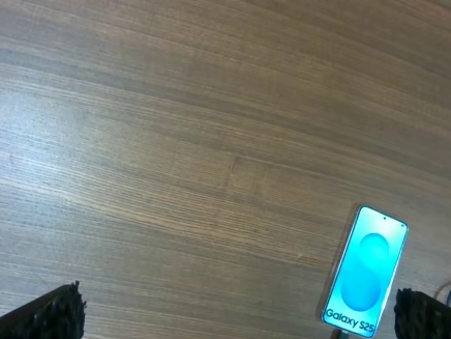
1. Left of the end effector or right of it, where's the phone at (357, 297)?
Right, I think.
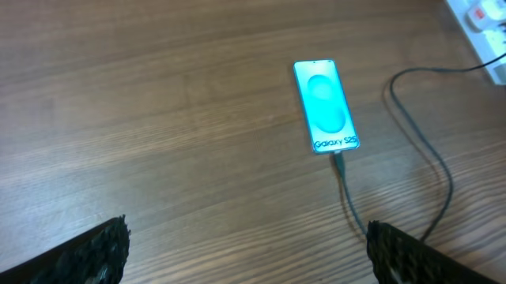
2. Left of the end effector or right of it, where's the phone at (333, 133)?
Right, I think.
